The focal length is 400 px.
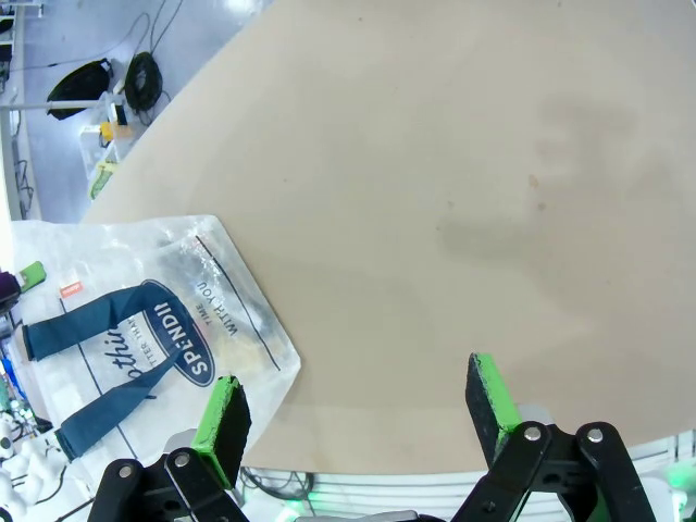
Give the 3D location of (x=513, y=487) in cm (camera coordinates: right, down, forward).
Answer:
(3.5, 4.4, 6.8)

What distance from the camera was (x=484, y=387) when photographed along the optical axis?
0.351 ft

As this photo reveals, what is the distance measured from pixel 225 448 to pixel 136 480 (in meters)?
0.03

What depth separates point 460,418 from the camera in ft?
1.09

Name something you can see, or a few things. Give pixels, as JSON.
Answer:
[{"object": "bag", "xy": [151, 327]}]

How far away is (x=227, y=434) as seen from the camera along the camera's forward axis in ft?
0.36

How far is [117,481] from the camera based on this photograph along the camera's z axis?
7.9 cm

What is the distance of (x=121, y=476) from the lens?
8.0cm

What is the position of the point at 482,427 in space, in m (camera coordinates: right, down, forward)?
(0.042, 0.046, 0.107)

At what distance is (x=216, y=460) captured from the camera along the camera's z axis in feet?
0.31

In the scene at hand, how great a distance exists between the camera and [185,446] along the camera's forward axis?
98 mm

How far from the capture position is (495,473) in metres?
0.07
